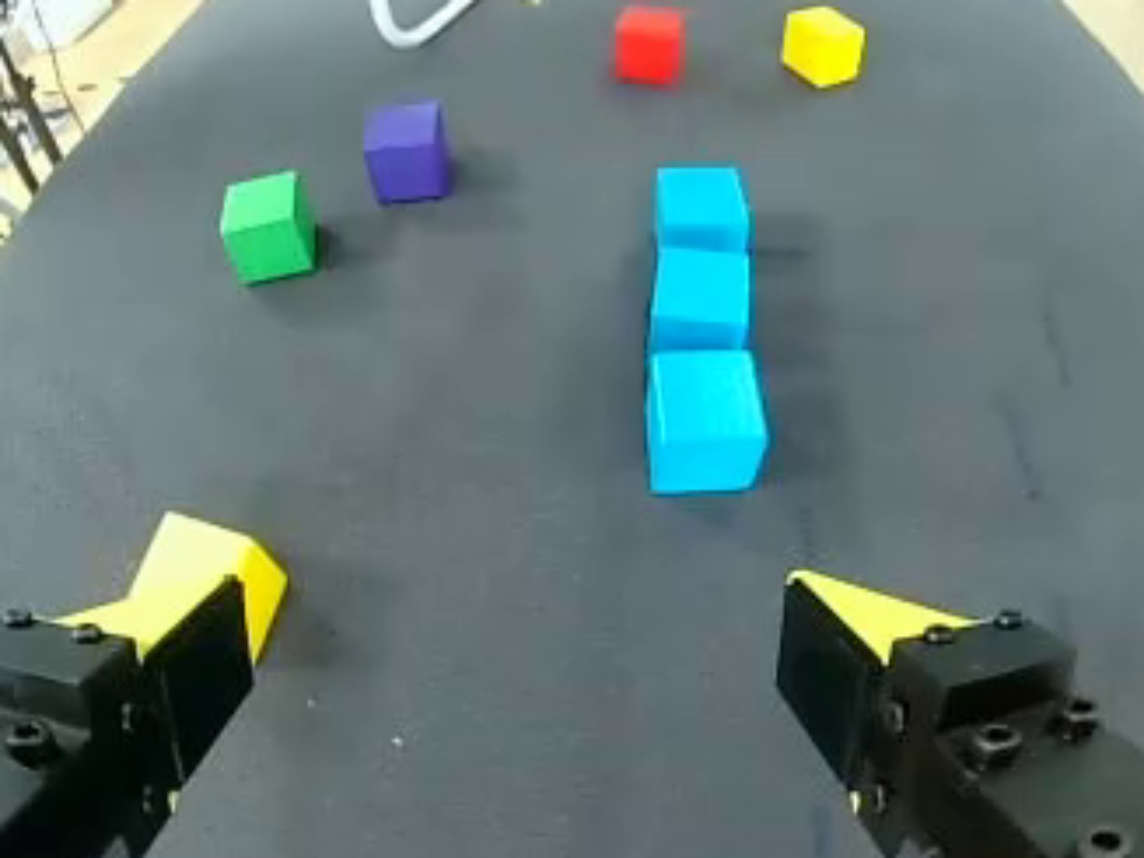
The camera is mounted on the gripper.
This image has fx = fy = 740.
Side to side, the width of the blue cube seen at (701, 411) is about 3.2 centimeters.
The estimated depth of the blue cube seen at (701, 411) from the camera is 19.6 centimeters.
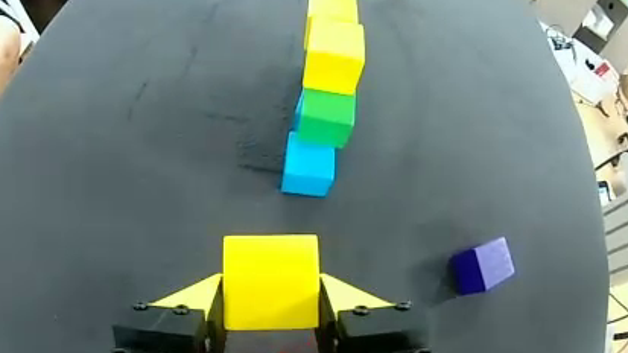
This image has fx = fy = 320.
Side to side, the width of the green cube seen at (324, 113) is about 3.1 centimeters.
The estimated depth of the blue cube seen at (310, 165) from the camera is 19.3 centimeters.
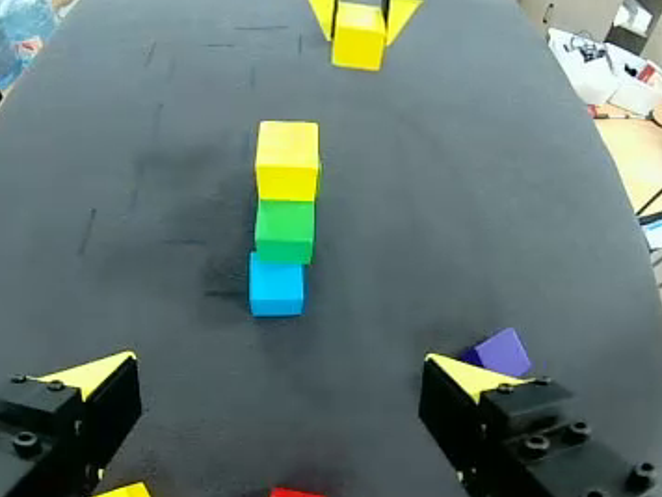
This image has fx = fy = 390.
The estimated depth of the blue cube seen at (274, 283) from the camera is 21.9 centimeters.
